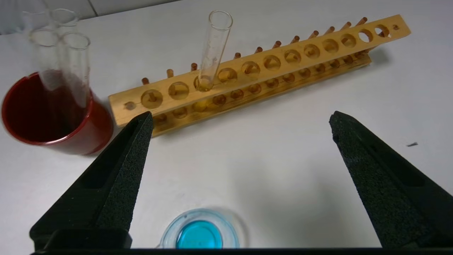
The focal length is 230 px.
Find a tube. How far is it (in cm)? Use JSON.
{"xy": [221, 20], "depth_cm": 17.3}
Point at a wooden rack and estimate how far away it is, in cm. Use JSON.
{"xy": [263, 74], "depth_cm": 27.3}
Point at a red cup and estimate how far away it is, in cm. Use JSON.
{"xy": [30, 123], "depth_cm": 24.2}
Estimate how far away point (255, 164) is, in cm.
33.0
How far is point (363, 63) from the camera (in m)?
0.392
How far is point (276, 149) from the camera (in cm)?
34.0
